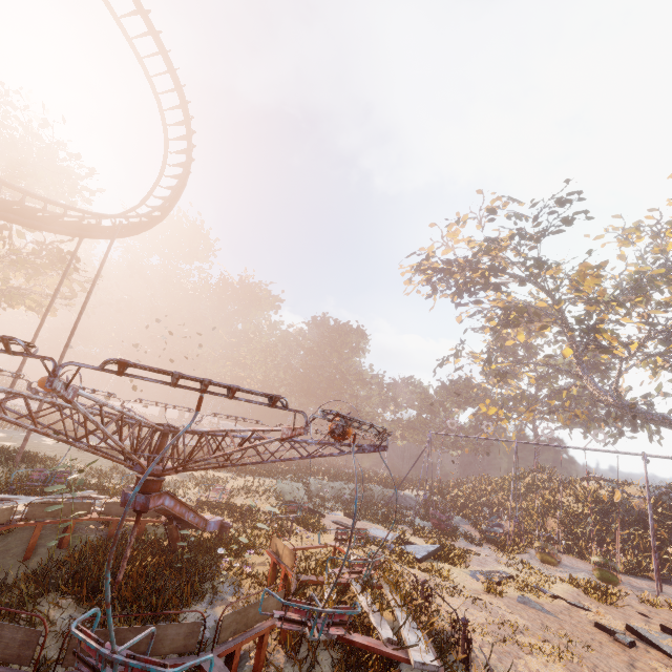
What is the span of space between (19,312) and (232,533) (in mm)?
83879

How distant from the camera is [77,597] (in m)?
6.40

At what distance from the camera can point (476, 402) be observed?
54188 millimetres

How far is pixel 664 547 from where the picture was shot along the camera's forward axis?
19.5 meters

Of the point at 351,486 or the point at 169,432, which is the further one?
the point at 351,486

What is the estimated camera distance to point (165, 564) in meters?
7.99

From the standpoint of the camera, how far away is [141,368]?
11.6 ft

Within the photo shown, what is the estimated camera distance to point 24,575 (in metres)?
6.98

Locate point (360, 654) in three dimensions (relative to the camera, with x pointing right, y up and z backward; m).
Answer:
(0.46, -5.89, -6.21)

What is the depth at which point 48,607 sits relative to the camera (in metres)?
6.06

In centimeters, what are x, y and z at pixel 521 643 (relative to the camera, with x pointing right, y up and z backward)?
(431, -715, -782)

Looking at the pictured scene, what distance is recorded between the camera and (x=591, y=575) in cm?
1736

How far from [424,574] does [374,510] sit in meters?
13.7

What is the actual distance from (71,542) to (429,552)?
12736 mm

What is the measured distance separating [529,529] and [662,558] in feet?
23.2

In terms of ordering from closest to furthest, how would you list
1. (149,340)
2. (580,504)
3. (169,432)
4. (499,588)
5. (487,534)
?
(169,432)
(499,588)
(487,534)
(580,504)
(149,340)

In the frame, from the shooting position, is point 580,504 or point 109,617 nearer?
point 109,617

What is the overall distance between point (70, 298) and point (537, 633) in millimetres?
31557

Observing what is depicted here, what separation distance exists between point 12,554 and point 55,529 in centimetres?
125

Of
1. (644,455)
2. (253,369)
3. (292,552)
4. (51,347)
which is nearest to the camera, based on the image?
(292,552)

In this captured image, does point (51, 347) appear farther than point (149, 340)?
No

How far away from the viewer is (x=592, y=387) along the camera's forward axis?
28.5m

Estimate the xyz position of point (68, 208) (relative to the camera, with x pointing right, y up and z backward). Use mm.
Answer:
(-11234, 5363, -14125)
